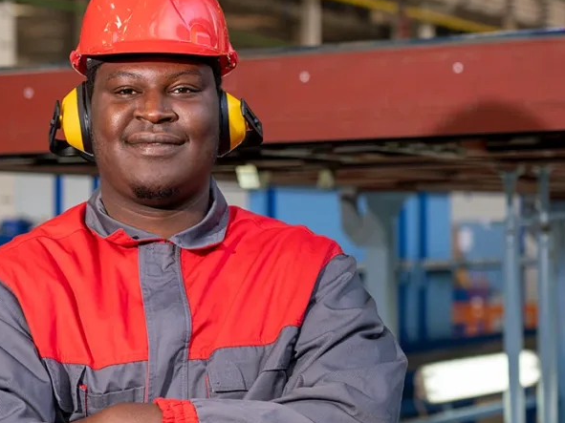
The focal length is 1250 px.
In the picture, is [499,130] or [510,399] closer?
[499,130]

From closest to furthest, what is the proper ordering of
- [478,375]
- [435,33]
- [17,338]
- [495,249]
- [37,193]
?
[17,338], [478,375], [37,193], [495,249], [435,33]

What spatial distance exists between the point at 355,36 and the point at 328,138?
1840 cm

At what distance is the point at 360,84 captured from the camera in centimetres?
283

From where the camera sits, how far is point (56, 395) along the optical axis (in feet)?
6.13

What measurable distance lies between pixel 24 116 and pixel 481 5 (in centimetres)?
1769

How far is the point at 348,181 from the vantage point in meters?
5.22

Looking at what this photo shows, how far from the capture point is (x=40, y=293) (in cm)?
189

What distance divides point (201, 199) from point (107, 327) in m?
0.27

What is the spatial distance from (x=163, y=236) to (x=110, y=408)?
0.34 meters

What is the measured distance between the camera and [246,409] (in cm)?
178

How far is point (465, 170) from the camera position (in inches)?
184

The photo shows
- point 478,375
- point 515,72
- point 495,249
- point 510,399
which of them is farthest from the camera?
point 495,249

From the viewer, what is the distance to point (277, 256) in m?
2.00

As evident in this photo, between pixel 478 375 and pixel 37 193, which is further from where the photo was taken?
pixel 37 193

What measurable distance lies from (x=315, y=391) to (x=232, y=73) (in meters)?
1.25

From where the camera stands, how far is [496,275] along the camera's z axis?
58.9 feet

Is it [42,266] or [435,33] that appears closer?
[42,266]

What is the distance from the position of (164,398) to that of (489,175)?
348 centimetres

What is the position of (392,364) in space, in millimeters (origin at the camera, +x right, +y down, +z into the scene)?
(168, 234, 1920)

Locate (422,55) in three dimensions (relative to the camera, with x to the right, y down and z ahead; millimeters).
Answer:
(309, -344, 2768)

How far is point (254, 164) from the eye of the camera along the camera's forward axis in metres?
4.07

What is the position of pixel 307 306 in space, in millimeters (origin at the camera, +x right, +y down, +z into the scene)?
(39, 148, 1960)
